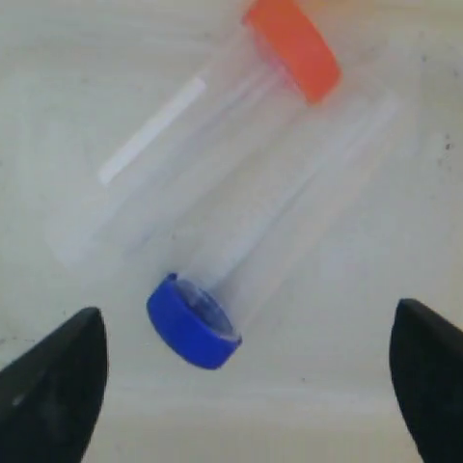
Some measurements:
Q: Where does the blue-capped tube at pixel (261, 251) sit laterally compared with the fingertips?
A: It's 6 millimetres to the right.
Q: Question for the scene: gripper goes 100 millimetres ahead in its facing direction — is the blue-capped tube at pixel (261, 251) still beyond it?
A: no
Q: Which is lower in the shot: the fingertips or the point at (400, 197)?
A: In the shot, the fingertips appear lower than the point at (400, 197).
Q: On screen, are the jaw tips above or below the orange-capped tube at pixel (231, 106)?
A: The jaw tips appear below the orange-capped tube at pixel (231, 106) in the picture.
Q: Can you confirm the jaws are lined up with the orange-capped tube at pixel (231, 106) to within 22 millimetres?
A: no
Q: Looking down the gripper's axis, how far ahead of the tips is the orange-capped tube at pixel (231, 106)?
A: About 61 millimetres, forward only.
